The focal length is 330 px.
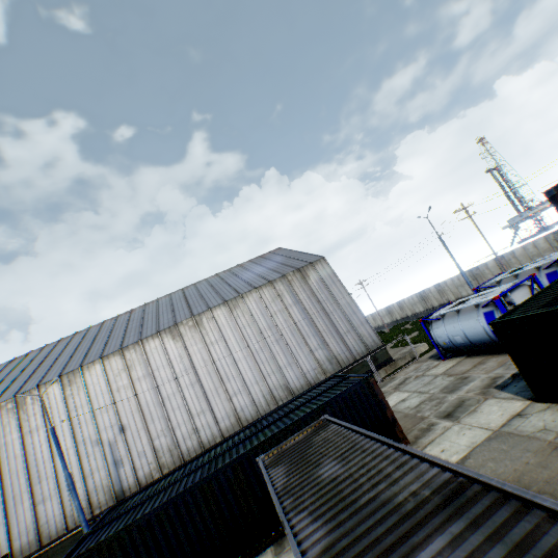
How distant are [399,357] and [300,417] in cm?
1694

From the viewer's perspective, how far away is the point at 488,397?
13173 mm

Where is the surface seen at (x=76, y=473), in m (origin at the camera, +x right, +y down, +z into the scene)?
(-13.12, 12.71, 22.94)

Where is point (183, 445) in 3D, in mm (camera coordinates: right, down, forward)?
(-6535, 11564, 23838)

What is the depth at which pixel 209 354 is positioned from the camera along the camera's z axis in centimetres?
2670

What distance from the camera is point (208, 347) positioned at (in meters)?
27.1

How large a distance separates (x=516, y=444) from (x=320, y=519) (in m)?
7.51

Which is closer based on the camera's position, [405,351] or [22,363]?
[405,351]

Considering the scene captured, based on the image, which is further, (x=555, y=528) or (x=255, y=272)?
(x=255, y=272)

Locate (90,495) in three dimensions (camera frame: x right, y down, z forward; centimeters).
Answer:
(-1190, 1382, 2241)

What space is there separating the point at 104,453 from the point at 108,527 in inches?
485

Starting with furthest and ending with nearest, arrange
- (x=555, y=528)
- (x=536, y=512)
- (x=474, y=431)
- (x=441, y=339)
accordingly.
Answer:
(x=441, y=339)
(x=474, y=431)
(x=536, y=512)
(x=555, y=528)

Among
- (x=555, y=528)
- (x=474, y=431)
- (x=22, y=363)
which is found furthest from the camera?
(x=22, y=363)

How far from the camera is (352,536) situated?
462 centimetres

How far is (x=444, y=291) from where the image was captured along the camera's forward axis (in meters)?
43.2

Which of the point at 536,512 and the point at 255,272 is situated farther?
the point at 255,272

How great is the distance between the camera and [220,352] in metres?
26.9

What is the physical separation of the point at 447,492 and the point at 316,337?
77.0 ft

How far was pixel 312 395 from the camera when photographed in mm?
16748

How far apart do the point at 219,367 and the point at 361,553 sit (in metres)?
23.1

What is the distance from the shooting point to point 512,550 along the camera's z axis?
3135 mm

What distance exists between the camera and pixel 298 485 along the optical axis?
720 cm

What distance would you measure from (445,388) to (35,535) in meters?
25.5
